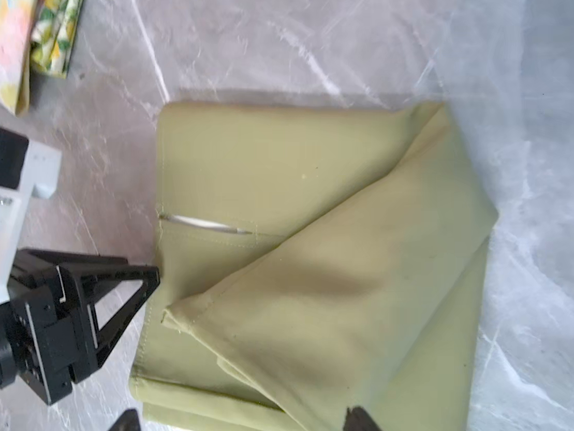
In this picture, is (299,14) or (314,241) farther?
(299,14)

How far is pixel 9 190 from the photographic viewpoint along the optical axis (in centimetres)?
17.8

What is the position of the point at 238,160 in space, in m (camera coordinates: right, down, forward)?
(-0.039, -0.039, 0.261)

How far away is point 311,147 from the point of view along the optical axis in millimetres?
246

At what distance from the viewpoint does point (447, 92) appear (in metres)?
0.244

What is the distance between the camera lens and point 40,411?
0.304m

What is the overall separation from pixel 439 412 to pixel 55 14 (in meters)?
0.427

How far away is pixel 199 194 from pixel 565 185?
23.5 centimetres

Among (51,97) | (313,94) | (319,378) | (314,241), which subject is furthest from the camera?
(51,97)

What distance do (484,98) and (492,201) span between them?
0.061m

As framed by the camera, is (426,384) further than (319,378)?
Yes

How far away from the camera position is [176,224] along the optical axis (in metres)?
0.277

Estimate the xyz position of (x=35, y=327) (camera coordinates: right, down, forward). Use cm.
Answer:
(-13.4, 5.6, 16.8)

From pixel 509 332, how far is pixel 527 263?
0.131 ft

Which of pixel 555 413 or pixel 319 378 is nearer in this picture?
pixel 319 378

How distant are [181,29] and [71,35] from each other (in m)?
0.119

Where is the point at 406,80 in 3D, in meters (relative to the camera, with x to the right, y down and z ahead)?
(0.078, -0.085, 0.250)

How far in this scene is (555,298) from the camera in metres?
0.222

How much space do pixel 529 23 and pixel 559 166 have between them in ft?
0.275

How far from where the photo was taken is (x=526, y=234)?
22.8cm

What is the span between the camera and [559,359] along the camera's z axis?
0.219 meters

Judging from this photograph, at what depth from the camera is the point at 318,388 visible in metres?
0.170

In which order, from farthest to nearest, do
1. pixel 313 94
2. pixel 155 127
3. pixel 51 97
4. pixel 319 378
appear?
pixel 51 97, pixel 155 127, pixel 313 94, pixel 319 378
